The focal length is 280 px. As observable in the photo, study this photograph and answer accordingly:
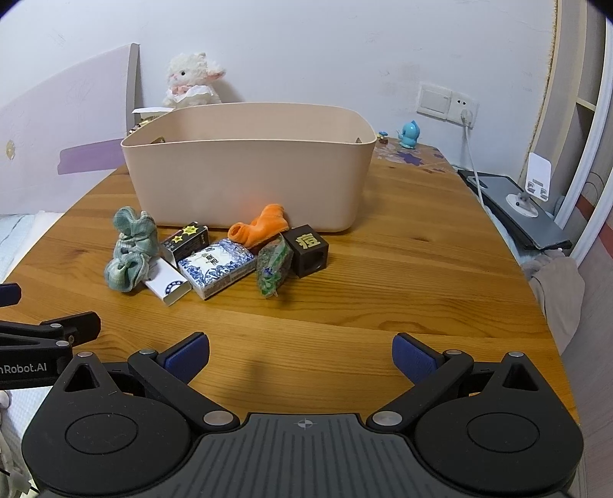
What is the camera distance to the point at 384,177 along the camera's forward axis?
18.83 inches

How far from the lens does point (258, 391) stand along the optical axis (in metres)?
0.202

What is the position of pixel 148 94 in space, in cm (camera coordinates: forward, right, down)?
(63.8, -45.0, -52.0)

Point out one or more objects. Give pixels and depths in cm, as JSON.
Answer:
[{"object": "bin", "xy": [249, 184], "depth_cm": 28.0}]

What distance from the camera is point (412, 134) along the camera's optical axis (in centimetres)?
59.9

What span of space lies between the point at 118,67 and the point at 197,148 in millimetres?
674

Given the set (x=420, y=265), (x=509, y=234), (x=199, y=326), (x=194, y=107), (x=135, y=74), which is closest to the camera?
(x=199, y=326)

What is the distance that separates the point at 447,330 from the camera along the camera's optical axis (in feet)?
0.818

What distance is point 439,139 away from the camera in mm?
661

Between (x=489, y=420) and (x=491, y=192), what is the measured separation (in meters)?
0.712

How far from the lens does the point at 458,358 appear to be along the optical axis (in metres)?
0.084

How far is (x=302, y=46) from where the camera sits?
1.788 feet

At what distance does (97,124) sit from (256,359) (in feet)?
2.832

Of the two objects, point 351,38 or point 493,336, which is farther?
point 351,38

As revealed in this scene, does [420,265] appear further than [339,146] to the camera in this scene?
Yes

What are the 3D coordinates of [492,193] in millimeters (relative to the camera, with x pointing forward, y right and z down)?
(574, 465, -192)

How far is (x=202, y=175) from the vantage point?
0.272 metres

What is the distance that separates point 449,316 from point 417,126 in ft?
1.736
